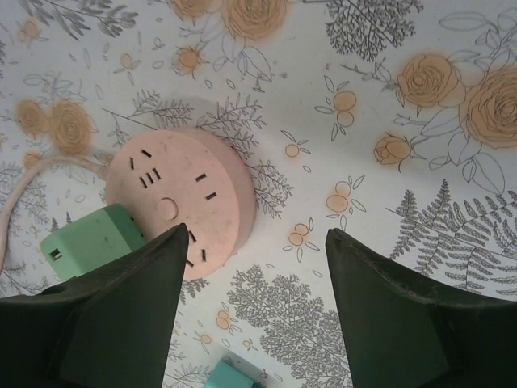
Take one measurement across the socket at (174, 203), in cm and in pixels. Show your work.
Physical span ≈ 8.3 cm
Edge pixels: (144, 235), (229, 147)
Apparent span = √((229 − 144)² + (235 − 147)²) = 122 px
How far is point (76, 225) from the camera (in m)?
0.18
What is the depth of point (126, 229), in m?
0.20
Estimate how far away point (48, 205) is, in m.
0.28
